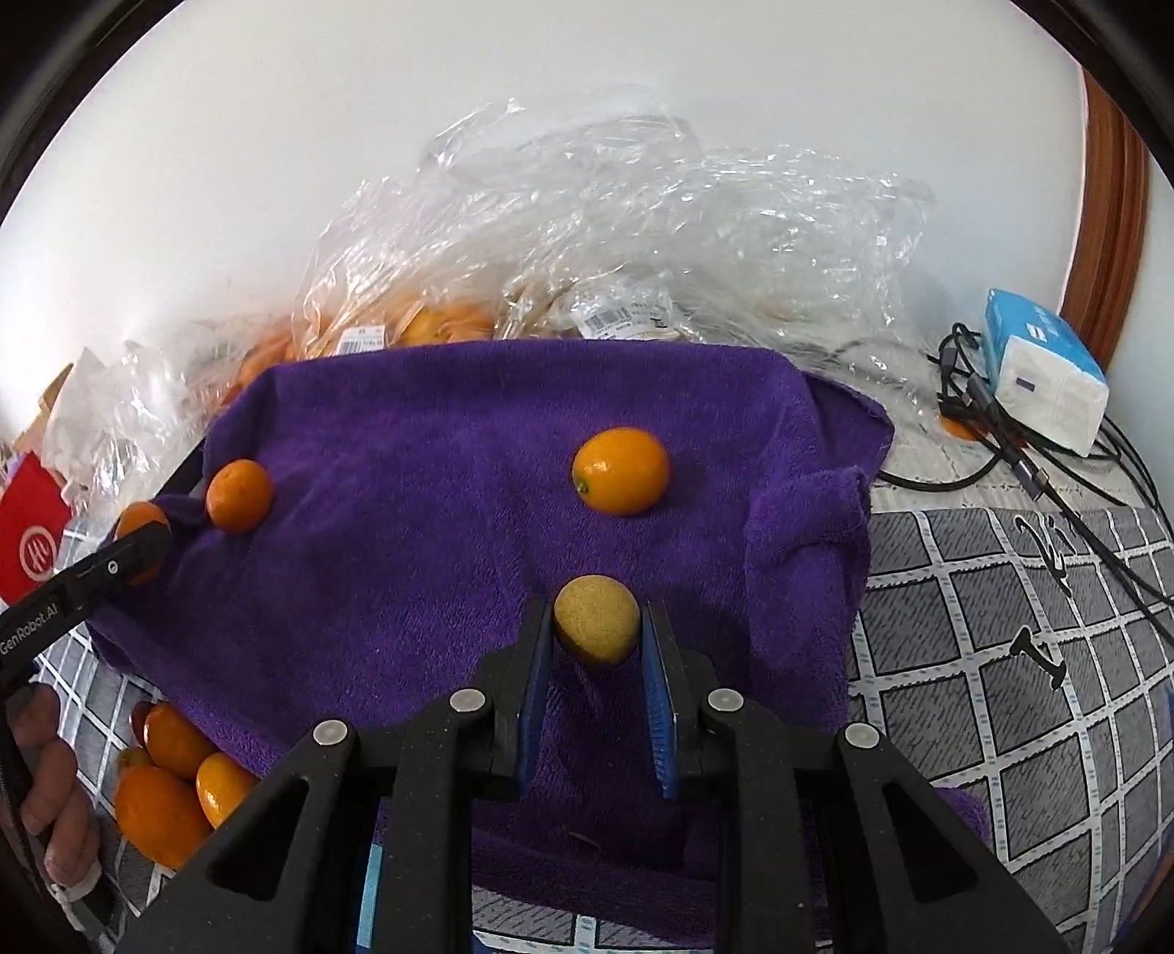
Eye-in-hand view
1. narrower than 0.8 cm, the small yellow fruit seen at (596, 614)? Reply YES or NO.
NO
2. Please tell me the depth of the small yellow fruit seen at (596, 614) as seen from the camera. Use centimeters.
10.6 cm
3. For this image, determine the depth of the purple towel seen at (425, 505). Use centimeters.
18.4 cm
